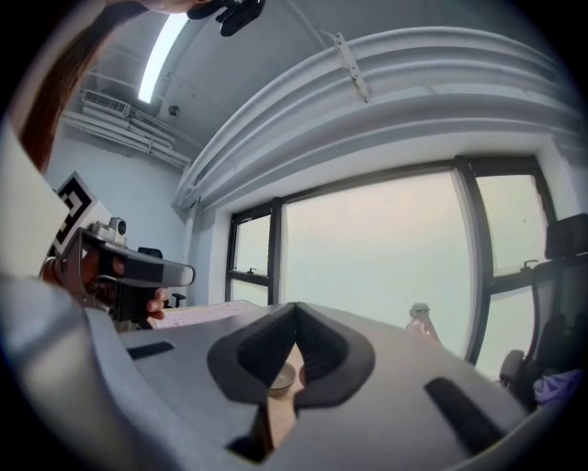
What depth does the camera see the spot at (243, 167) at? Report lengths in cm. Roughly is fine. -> 127 cm.
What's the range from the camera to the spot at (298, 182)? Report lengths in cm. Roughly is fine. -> 119 cm.
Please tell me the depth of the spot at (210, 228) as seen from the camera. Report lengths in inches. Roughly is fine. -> 71 in.
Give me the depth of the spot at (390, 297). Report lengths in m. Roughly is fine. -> 0.81 m.
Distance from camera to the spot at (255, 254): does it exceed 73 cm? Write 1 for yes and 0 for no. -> 1
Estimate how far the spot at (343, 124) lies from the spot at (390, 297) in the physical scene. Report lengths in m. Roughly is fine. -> 1.27 m.
